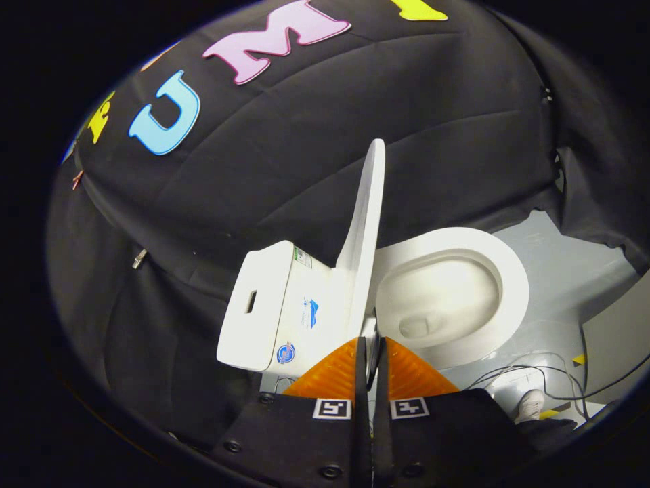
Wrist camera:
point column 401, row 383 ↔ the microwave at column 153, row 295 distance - Not in frame
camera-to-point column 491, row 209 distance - 71.7cm
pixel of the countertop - No countertop in view
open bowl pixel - column 450, row 295
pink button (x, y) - Can't see any pink button
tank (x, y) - column 271, row 305
